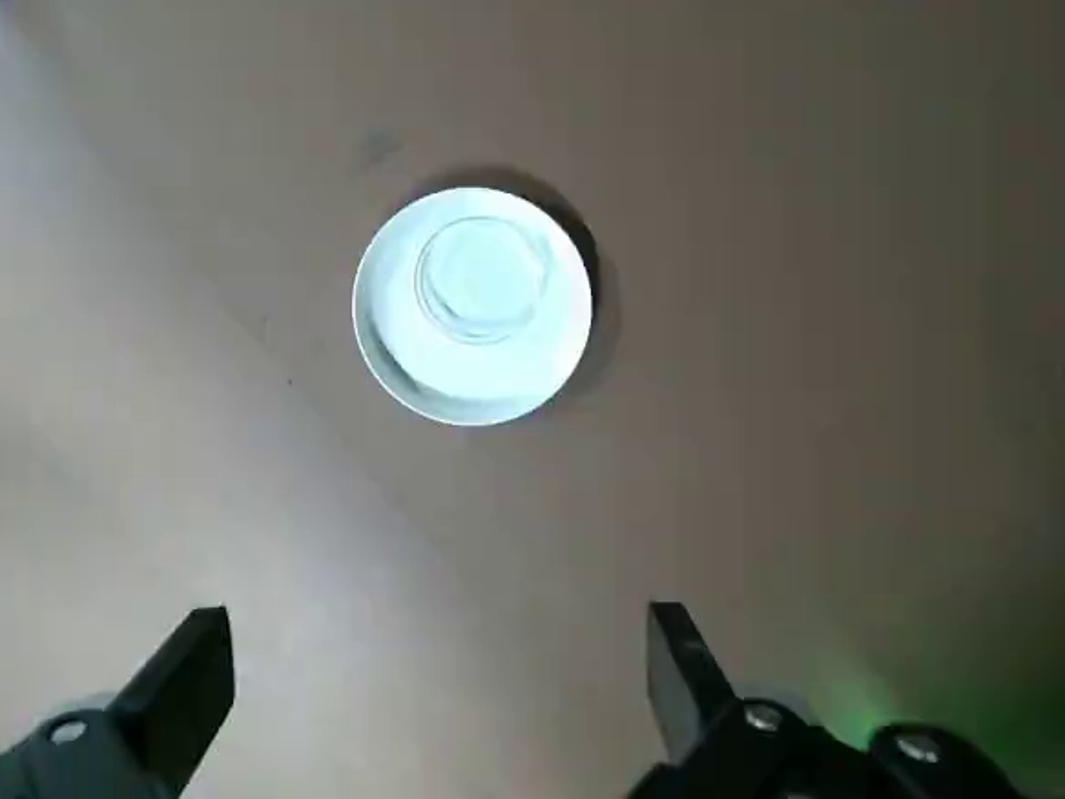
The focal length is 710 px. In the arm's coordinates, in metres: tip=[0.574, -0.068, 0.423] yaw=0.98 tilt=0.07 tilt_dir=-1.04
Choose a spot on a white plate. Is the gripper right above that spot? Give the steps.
White plate: at (471, 292)
Going straight down, the gripper lands at: (489, 342)
Gap right in the image ≈ -0.014 m
Gap up in the image ≈ 0.039 m
Image right, in the arm's axes = (cos(yaw), sin(yaw)) = (cos(0.98), sin(0.98)) = (0.557, 0.830)
Image up, in the arm's axes = (-sin(yaw), cos(yaw)) = (-0.830, 0.557)
Move = gap right · image right + gap up · image up = -0.014 · (0.557, 0.830) + 0.039 · (-0.830, 0.557) = (-0.040, 0.010) m
Target = tip + move = (0.574, -0.068) + (-0.040, 0.010) = (0.534, -0.058) m
Length of the move = √((-0.040)² + 0.010²) = 0.041 m
Lined up (within 0.02 m)? 0.041 ≥ 0.02, so no
